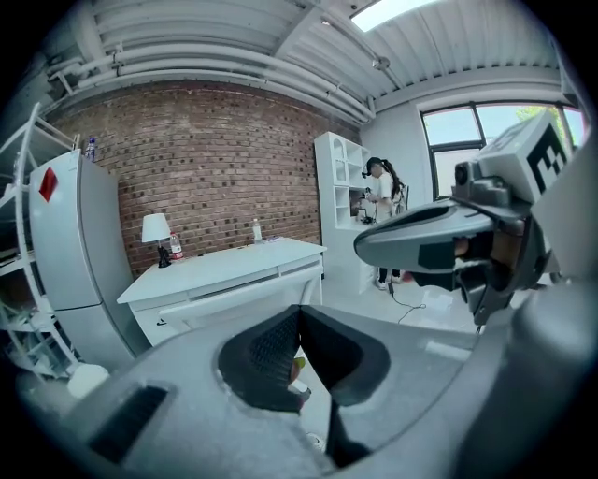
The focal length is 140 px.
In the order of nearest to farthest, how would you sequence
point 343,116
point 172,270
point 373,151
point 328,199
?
point 172,270 → point 328,199 → point 343,116 → point 373,151

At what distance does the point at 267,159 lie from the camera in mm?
1393

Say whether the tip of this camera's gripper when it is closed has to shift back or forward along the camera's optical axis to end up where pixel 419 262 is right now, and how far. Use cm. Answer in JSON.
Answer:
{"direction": "back", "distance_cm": 3.6}

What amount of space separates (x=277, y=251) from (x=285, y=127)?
1482 mm

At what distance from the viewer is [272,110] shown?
4.370ft

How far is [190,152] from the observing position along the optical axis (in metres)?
0.969

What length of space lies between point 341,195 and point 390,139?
1.527m

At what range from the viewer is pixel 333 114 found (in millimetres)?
1854

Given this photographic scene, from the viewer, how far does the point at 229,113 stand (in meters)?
1.090

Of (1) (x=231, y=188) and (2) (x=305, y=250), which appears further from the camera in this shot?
(1) (x=231, y=188)

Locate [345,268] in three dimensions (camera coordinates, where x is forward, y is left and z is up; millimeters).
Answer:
(1622, -548, -389)

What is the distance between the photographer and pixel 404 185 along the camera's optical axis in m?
1.244

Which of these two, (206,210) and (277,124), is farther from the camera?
(277,124)

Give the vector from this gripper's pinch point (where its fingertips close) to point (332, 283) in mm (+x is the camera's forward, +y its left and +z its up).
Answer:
(1724, -435, -577)

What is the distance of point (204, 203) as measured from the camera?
1.111 m

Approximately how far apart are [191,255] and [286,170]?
4.340 feet

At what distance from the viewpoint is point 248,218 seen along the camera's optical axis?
1.359m

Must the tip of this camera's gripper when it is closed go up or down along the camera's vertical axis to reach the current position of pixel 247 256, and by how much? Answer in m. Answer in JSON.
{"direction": "down", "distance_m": 0.085}

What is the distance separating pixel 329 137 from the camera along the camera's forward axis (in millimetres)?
1435

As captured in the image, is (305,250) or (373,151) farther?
(373,151)

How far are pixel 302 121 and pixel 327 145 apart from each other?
21.35 inches

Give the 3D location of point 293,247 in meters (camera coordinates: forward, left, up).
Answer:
(1.066, 0.042, -0.083)

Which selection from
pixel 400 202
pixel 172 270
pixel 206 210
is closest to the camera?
pixel 172 270

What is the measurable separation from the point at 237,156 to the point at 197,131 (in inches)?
18.50

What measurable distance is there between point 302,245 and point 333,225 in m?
0.719

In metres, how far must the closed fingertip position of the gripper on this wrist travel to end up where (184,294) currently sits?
0.749

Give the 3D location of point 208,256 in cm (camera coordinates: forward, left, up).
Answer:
(96.5, 69.0, -15.5)
